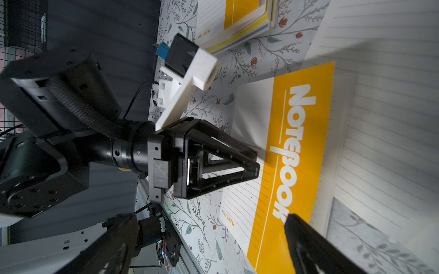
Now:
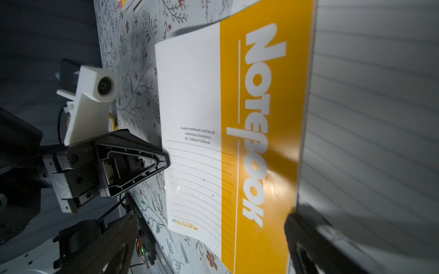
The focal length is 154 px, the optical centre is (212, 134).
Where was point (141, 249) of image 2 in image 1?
[162, 251]
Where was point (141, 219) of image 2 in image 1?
[168, 222]
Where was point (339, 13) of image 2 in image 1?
[363, 98]
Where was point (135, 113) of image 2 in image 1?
hidden
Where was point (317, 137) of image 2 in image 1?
[348, 160]
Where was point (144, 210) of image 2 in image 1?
[173, 213]
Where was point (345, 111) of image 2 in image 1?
[365, 147]
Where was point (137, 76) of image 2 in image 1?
[195, 101]
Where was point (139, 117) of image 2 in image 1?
hidden
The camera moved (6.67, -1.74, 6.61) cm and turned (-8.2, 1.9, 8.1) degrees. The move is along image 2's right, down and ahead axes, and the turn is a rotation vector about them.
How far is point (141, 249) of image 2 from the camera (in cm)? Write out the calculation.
In image 1: (162, 251)
Lens distortion: small, but non-square pixels can throw off triangulation
Depth by eye ≈ 35.5 cm
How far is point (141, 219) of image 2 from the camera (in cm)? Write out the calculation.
In image 1: (168, 222)
Lens distortion: small, but non-square pixels can throw off triangulation
Depth by eye ≈ 37.1 cm
